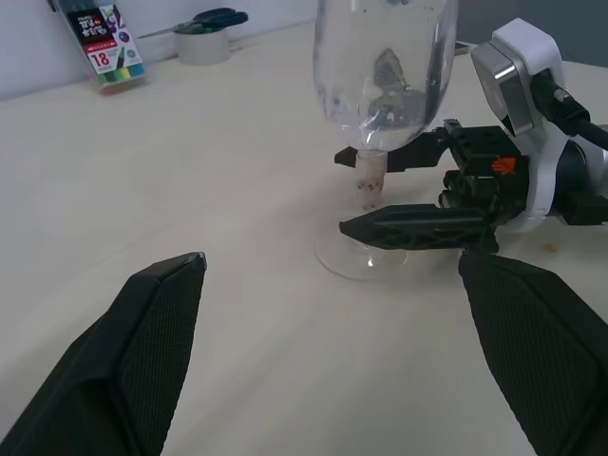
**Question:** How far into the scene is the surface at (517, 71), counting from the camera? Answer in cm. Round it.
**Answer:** About 17 centimetres

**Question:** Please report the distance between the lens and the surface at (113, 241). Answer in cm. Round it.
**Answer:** About 28 centimetres

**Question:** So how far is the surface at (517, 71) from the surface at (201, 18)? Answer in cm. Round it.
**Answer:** About 58 centimetres

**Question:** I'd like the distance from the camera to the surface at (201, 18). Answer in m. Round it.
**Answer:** About 0.61 metres

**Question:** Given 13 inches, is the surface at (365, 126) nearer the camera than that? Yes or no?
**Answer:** Yes

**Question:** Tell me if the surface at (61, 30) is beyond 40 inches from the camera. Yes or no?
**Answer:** No

